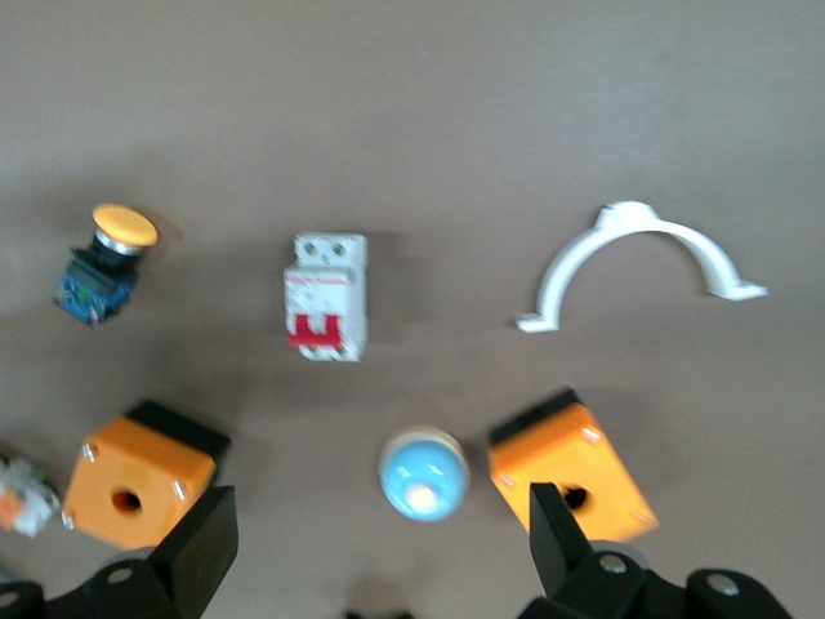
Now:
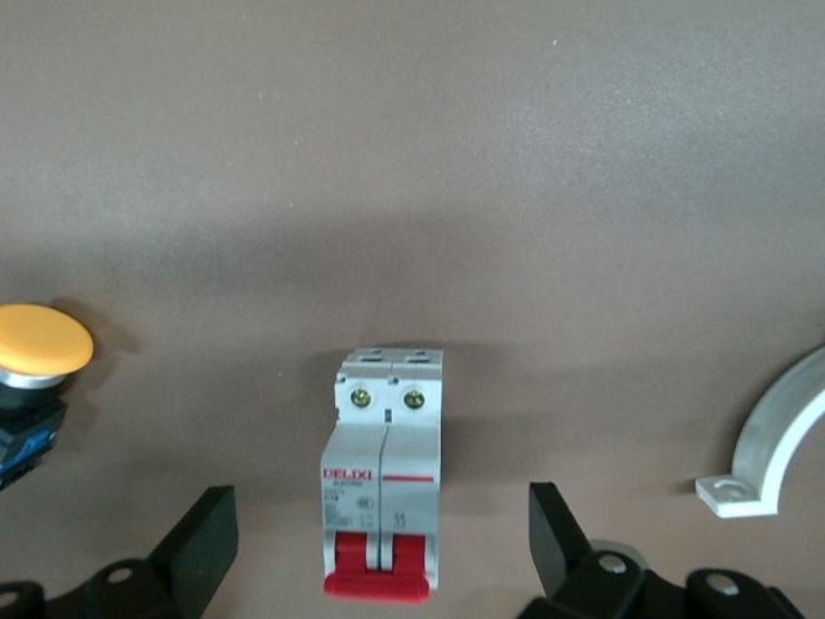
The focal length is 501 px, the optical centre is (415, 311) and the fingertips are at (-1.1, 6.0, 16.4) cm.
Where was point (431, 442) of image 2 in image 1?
[347, 269]
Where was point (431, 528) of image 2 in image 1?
[346, 311]
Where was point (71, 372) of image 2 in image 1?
[146, 245]
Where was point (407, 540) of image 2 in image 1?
[333, 318]
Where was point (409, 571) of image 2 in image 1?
[334, 333]
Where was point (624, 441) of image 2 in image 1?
[473, 292]
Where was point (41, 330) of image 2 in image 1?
[130, 220]
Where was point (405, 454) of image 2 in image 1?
[332, 272]
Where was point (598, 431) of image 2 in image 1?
[458, 285]
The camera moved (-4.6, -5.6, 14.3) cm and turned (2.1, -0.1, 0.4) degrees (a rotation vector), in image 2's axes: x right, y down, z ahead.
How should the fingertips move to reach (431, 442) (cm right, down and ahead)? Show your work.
In image 1: (347, 269)
Lens distortion: small
Without the rotation = (347, 269) rotated by (-2.1, 0.1, -0.4) degrees = (348, 288)
Shift in y = 288 - 442 = -154 px
Pixels from centre = 288 - 311 = -23 px
Depth = (focal length · move down - pixels from centre · move ahead) / shift = (501 · (-5.6) - (-23) · 14.3) / (-154) = (-2805.6 - (-328.9)) / (-154) = -2476.7 / (-154) = 16.1 cm
Right of the camera = (x - centre x) · depth / focal length = (431 - 415) · 16.1 / 501 = 0.5 cm
Down from the camera = (y - centre y) · depth / focal length = (442 - 311) · 16.1 / 501 = 4.2 cm
From the fingertips = (right, down, depth) - fingertips = (0.5, 4.2, 16.1) - (-1.1, 6.0, 16.4) = (1.6, -1.8, -0.3) cm
Between the fingers? maybe
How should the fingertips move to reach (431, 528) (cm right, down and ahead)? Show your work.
In image 1: (346, 311)
Lens distortion: small
Without the rotation = (346, 311) rotated by (-2.1, 0.1, -0.4) degrees = (347, 330)
Shift in y = 330 - 528 = -198 px
Pixels from centre = 330 - 311 = 19 px
Depth = (focal length · move down - pixels from centre · move ahead) / shift = (501 · (-5.6) - 19 · 14.3) / (-198) = (-2805.6 - 271.7) / (-198) = -3077.3 / (-198) = 15.5 cm
Right of the camera = (x - centre x) · depth / focal length = (431 - 415) · 15.5 / 501 = 0.5 cm
Down from the camera = (y - centre y) · depth / focal length = (528 - 311) · 15.5 / 501 = 6.7 cm
From the fingertips = (right, down, depth) - fingertips = (0.5, 6.7, 15.5) - (-1.1, 6.0, 16.4) = (1.6, 0.7, -0.9) cm
Between the fingers? yes
